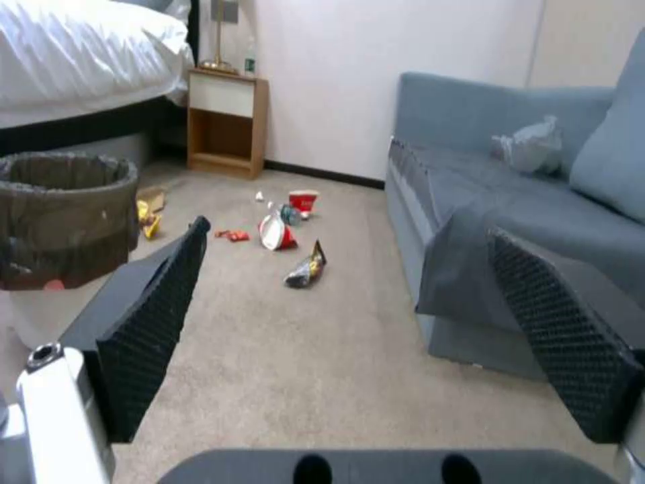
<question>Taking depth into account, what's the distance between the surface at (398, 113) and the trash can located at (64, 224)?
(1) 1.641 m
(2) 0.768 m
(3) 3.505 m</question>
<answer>1</answer>
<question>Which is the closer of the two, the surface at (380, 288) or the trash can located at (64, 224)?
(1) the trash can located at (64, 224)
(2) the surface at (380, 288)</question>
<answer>1</answer>
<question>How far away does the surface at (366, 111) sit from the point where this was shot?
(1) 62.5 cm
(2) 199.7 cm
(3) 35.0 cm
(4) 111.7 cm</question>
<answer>2</answer>
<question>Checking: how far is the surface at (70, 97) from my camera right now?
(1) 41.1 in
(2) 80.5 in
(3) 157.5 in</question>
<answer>1</answer>
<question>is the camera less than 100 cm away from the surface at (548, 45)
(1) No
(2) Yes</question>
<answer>1</answer>
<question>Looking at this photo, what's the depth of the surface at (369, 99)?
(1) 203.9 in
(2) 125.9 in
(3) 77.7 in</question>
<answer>3</answer>
